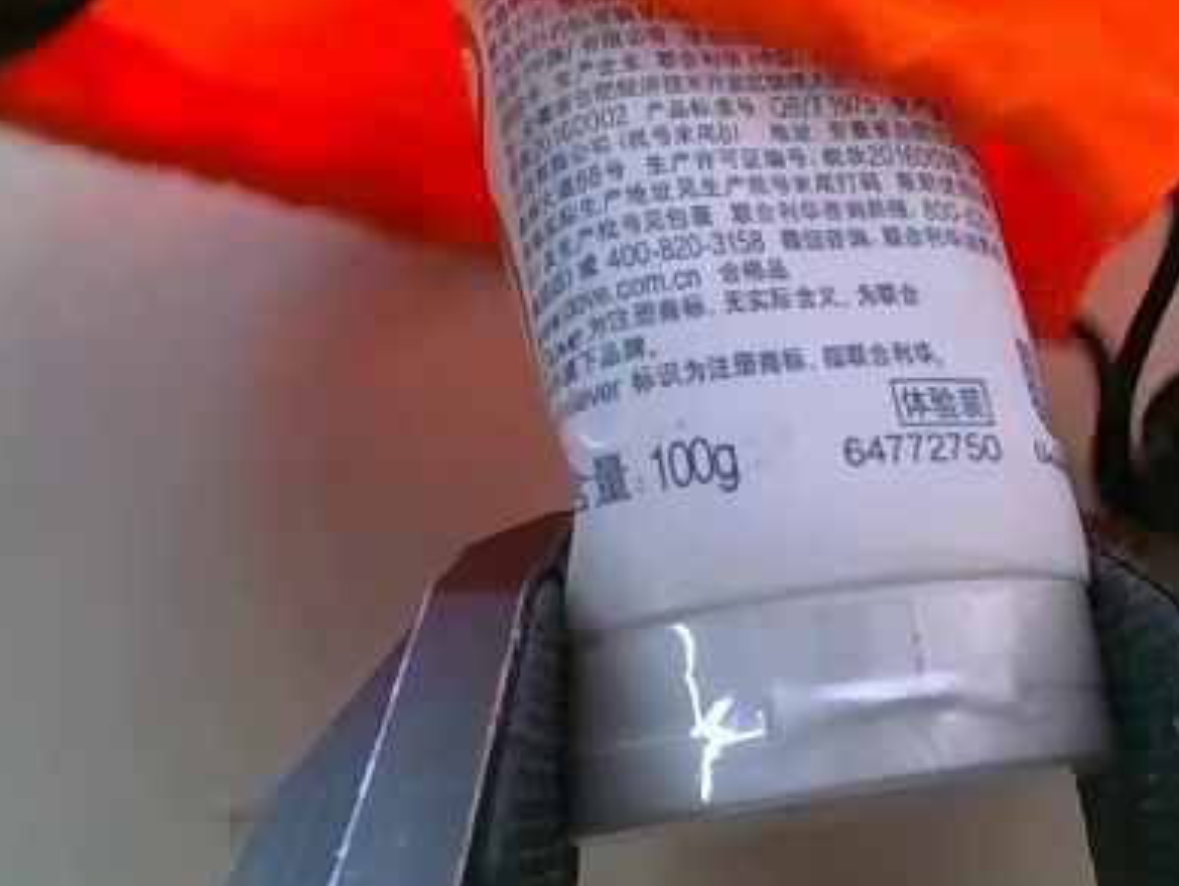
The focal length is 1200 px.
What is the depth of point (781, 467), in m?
0.08
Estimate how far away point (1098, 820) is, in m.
0.08
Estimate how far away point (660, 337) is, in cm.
8.1
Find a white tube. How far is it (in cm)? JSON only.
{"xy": [763, 337], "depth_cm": 7.9}
